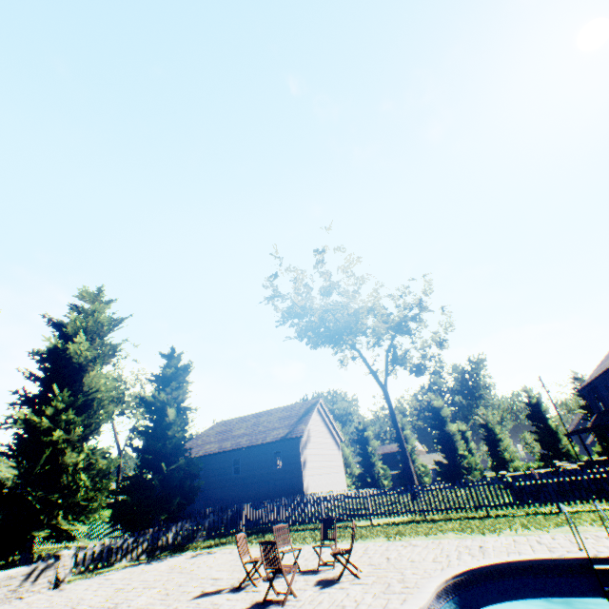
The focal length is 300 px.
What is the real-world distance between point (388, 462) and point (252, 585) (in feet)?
223

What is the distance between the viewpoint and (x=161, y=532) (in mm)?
15352

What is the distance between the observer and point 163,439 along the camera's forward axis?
20391 mm

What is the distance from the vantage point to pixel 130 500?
17188mm

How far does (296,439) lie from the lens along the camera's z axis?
29484mm

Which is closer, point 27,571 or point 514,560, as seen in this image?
point 514,560

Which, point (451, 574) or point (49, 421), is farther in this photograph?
point (49, 421)

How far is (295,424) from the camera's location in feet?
103

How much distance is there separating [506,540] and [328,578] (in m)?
5.47

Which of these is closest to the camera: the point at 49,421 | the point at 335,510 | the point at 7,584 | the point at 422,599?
the point at 422,599

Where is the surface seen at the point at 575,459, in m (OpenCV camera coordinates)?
(29.59, 16.90, 33.28)

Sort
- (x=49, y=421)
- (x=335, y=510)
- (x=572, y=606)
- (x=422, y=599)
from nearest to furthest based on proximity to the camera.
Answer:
(x=422, y=599)
(x=572, y=606)
(x=49, y=421)
(x=335, y=510)

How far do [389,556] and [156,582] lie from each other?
7.20 metres

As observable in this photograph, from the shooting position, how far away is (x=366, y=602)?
5.94 meters

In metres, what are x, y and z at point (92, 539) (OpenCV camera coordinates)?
(-16.19, 17.93, 23.28)

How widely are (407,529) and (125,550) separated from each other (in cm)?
1270

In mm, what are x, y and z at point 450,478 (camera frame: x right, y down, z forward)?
(18138, 21565, 37812)

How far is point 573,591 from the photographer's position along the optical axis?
664 centimetres

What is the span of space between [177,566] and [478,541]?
411 inches

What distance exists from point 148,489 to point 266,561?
598 inches

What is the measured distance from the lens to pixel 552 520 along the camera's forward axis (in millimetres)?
10547

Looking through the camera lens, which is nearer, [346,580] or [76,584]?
[346,580]

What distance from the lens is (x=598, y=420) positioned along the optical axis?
2714cm
